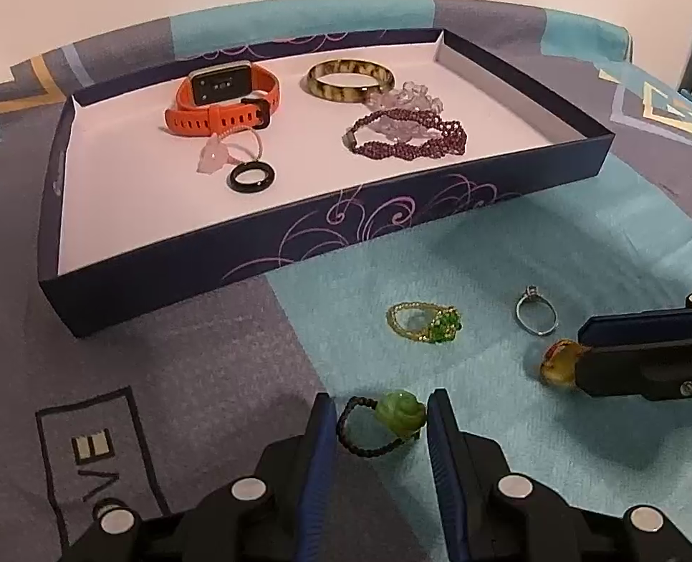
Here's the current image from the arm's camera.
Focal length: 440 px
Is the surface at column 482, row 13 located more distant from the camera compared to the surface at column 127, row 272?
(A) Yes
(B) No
(A) Yes
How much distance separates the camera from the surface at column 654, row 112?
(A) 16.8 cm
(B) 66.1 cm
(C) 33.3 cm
(C) 33.3 cm
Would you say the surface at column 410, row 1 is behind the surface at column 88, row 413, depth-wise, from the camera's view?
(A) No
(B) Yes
(B) Yes
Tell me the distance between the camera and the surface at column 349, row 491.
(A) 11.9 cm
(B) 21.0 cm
(A) 11.9 cm
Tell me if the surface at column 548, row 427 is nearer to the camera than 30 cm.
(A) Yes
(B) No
(A) Yes
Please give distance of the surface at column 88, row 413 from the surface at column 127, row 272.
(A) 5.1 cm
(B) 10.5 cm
(A) 5.1 cm
